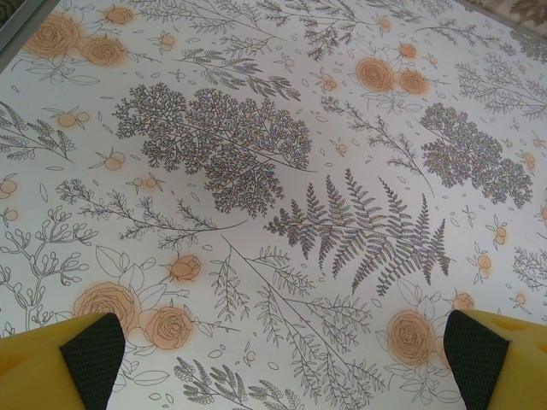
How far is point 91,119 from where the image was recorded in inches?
9.73

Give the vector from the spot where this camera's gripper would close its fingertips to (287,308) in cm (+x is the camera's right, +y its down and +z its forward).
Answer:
(0.6, 3.9, 14.3)

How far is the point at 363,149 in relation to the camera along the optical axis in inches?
11.52

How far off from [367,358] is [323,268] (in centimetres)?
7.1

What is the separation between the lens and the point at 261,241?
0.811ft

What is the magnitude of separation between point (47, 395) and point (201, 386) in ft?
0.533

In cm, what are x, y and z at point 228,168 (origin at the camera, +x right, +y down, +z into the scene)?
(-3.7, -2.9, 25.9)

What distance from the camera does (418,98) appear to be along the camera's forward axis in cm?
32.5

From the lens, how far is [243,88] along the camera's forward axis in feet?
0.933

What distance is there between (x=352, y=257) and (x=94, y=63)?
25.4cm

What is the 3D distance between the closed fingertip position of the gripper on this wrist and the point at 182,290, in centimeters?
14.8

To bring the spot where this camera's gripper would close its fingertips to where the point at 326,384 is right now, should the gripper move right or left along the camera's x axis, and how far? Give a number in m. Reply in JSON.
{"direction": "right", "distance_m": 0.032}

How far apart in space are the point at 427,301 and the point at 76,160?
285 millimetres

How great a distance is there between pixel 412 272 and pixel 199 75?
0.238 metres

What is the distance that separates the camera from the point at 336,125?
294 mm

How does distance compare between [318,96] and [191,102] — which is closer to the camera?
[191,102]

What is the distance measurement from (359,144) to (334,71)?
0.255 ft

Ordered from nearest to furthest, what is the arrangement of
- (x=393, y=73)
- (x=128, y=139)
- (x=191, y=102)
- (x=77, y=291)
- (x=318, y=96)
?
(x=77, y=291), (x=128, y=139), (x=191, y=102), (x=318, y=96), (x=393, y=73)

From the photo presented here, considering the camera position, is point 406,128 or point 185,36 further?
point 406,128

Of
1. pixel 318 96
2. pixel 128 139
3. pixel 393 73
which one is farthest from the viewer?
pixel 393 73

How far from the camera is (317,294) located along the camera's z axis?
0.801 ft

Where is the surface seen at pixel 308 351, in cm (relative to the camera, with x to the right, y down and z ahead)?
(2.2, 10.1, 23.0)

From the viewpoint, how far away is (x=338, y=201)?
10.68 inches

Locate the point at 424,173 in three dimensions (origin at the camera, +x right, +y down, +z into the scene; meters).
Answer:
(0.133, -0.029, 0.299)

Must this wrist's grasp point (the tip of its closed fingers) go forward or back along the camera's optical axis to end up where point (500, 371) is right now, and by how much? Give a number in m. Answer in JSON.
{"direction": "back", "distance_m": 0.023}

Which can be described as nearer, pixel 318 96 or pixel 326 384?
pixel 326 384

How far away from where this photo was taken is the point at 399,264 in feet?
0.873
